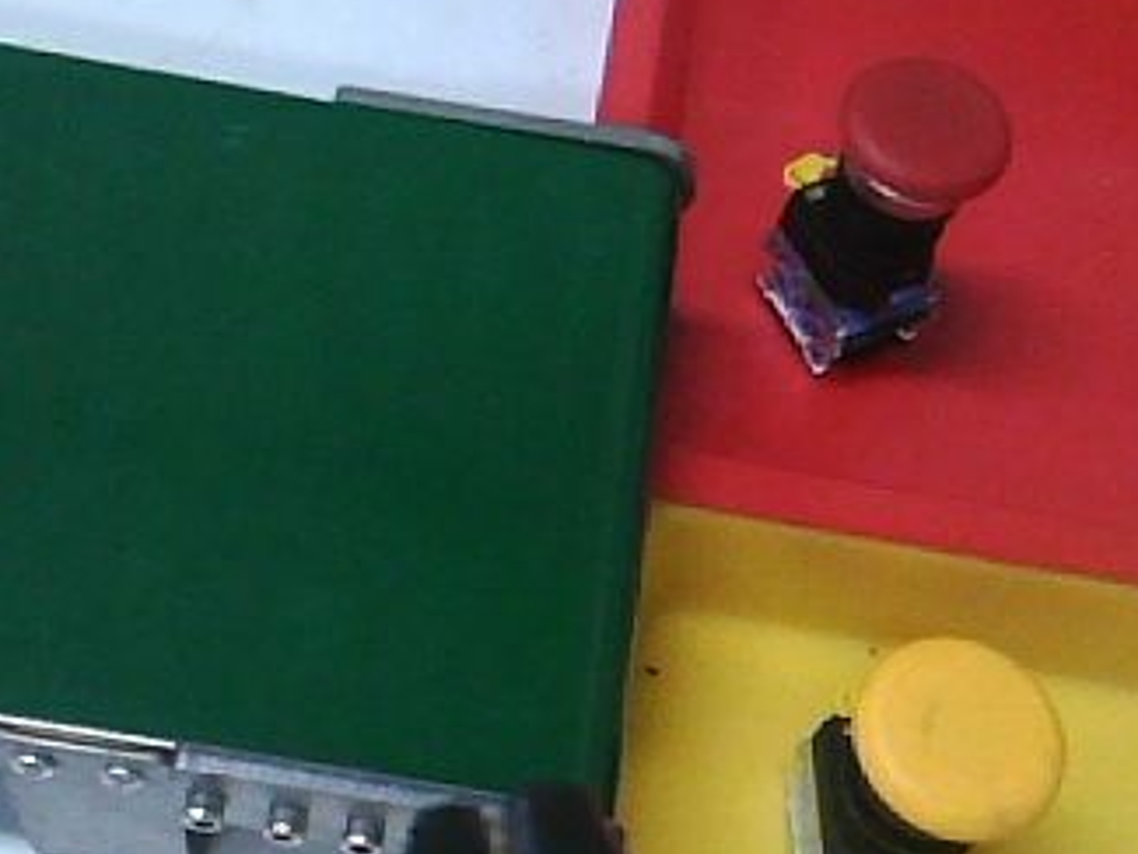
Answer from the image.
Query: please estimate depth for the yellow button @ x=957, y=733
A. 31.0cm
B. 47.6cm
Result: A
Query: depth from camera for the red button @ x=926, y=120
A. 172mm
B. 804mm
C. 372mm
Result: C
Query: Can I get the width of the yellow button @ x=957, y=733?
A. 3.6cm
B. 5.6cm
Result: A
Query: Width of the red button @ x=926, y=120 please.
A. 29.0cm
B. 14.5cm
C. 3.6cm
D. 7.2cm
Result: C
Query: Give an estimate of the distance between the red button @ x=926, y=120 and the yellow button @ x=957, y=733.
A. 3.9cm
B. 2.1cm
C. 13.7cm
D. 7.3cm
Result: C
